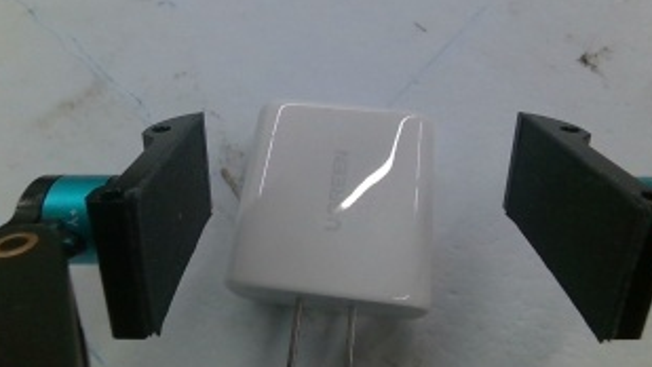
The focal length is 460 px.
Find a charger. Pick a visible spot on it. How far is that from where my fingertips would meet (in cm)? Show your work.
Where the fingertips would meet: at (358, 169), depth ≈ 11.4 cm
Charger: at (332, 239), depth ≈ 10.3 cm
Forward = object depth − fingertip depth = 10.3 − 11.4 = -1.1 cm
Right of the fingertips ≈ -0.7 cm
Down from the fingertips ≈ 1.5 cm
Total distance = √(forward² + right² + down²) = √((-1.1)² + (-0.7)² + 1.5²) = 2.0 cm
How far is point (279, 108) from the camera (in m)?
0.12
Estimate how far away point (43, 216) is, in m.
0.08
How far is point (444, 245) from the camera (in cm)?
13.1
